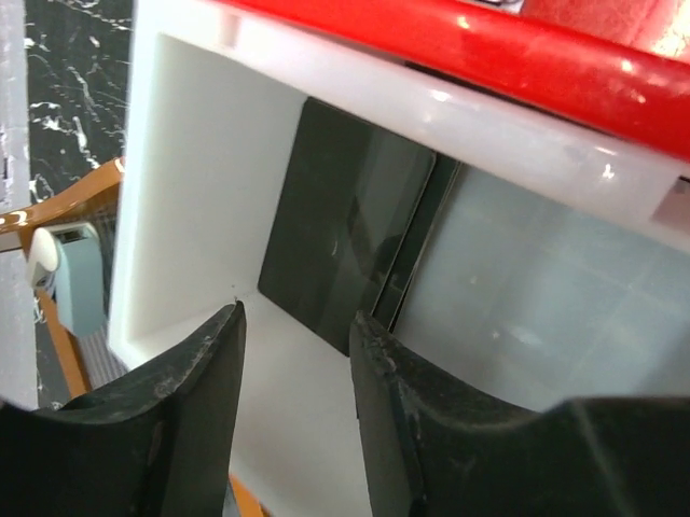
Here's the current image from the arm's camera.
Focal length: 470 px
What is the distance between the camera and the point at (x=647, y=278)? Answer in centimetres.
=> Maybe 14cm.
Estimate depth: the point at (x=400, y=144). Answer in centimetres.
=> 16cm from the camera.
I need the depth offset of the point at (x=309, y=469) relative to the point at (x=605, y=89), please. Answer in centimetres.
=> 7cm, approximately.
